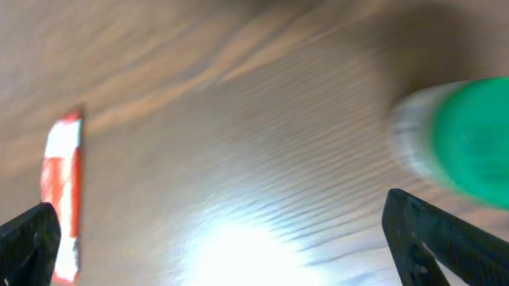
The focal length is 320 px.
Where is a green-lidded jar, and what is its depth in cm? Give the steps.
Position in the image: (463, 121)
Edge pixels: (463, 82), (463, 193)
Size in the image = 193 − 82 = 111 px
Real size ≈ 5.5 cm
Distance from the camera = focal length × real size ÷ size in the image = 320 × 5.5 ÷ 111 = 15.9 cm
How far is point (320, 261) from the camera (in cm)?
24.9
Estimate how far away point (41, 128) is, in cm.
31.2
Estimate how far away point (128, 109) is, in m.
0.290
